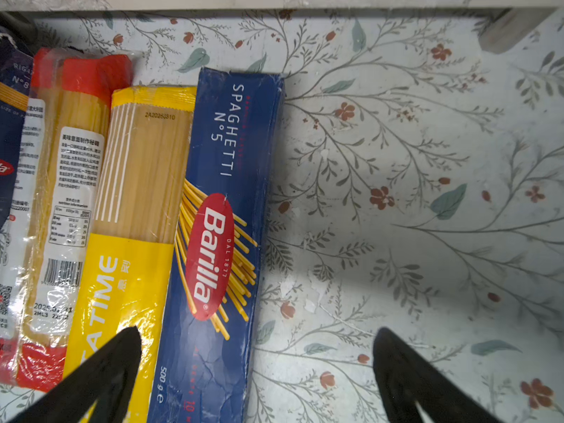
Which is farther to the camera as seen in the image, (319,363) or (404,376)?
(319,363)

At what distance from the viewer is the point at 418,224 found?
20.2 centimetres

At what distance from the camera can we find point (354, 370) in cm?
19.4

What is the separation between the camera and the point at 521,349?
192 millimetres

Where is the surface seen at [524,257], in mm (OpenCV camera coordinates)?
(178, 31, 198)

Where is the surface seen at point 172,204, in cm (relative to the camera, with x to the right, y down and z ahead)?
(-9.0, -0.5, 18.5)

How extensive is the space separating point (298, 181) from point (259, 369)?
14.9 cm

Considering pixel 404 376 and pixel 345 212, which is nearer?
pixel 404 376

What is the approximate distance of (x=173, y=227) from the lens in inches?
7.30

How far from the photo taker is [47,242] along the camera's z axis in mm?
178

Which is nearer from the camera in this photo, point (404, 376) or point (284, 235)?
point (404, 376)

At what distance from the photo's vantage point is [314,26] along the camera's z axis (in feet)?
0.72

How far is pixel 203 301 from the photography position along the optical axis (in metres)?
0.16

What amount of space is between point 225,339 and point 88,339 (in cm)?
11.4

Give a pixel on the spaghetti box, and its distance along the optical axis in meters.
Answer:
(223, 146), 0.170 meters

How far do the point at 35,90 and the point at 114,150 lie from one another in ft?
0.26

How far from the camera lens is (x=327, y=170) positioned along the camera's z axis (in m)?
0.21

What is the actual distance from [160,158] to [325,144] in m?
0.14
